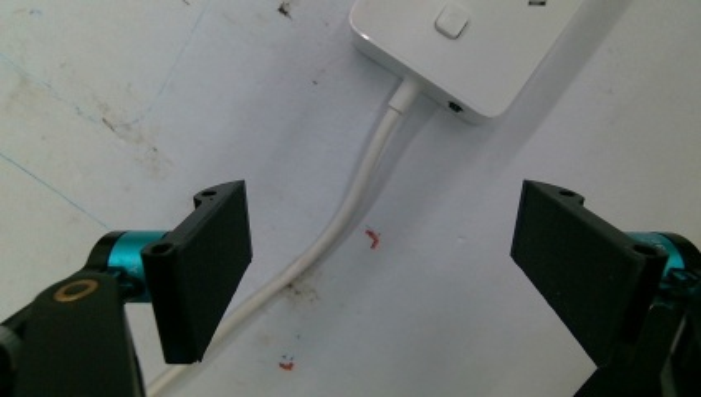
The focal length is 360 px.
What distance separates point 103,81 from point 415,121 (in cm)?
18.6

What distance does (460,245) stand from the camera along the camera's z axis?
0.201m

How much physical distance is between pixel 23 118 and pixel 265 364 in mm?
213

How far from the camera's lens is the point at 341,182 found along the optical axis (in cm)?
20.4

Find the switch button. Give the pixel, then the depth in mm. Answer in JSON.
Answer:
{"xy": [452, 20], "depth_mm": 161}

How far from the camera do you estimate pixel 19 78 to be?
21.8cm

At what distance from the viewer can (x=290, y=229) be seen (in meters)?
0.210

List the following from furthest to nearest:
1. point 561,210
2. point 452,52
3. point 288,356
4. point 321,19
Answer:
point 288,356
point 321,19
point 452,52
point 561,210

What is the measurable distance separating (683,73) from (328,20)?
184mm

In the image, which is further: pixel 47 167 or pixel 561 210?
pixel 47 167

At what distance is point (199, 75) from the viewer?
0.206 meters

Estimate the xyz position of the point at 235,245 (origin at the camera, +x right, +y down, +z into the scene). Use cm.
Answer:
(-3.2, 1.3, 9.9)

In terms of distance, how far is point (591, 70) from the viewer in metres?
0.184

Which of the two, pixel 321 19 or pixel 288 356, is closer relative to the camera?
pixel 321 19

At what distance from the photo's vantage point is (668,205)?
0.187 meters

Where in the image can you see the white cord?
[356, 199]

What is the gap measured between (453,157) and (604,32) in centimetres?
9.7

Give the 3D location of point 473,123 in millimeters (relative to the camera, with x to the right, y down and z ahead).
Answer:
(64, -39, 186)

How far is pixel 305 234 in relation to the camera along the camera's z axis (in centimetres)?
20.9
